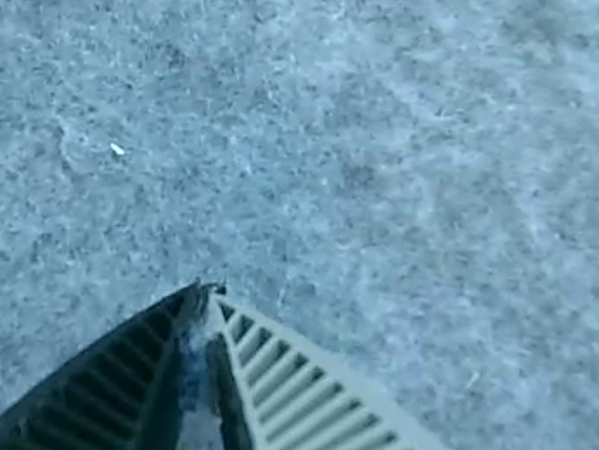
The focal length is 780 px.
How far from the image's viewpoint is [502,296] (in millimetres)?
129

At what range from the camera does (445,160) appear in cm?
12.8

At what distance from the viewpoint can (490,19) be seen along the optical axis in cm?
12.8

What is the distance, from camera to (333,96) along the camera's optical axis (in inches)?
5.10

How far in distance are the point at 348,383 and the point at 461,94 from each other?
53 millimetres

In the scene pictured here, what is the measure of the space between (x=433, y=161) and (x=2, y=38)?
0.257 ft

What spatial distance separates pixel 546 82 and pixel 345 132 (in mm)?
33

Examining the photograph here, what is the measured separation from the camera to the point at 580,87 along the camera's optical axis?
12.7 centimetres

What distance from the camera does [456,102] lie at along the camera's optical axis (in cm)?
12.8

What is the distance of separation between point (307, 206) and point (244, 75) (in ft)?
0.081

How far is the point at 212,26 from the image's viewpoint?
13.2 centimetres

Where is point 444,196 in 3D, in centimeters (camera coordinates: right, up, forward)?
(2.3, 0.5, 12.9)

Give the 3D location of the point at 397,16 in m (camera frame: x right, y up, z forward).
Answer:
(0.016, 0.034, 0.129)

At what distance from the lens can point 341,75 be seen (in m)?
0.129

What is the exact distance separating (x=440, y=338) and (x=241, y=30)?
0.061 metres

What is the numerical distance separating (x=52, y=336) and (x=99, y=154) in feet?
0.107

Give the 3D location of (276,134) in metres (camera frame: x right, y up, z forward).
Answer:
(-0.004, 0.015, 0.130)

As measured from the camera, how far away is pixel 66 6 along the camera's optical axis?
0.135m
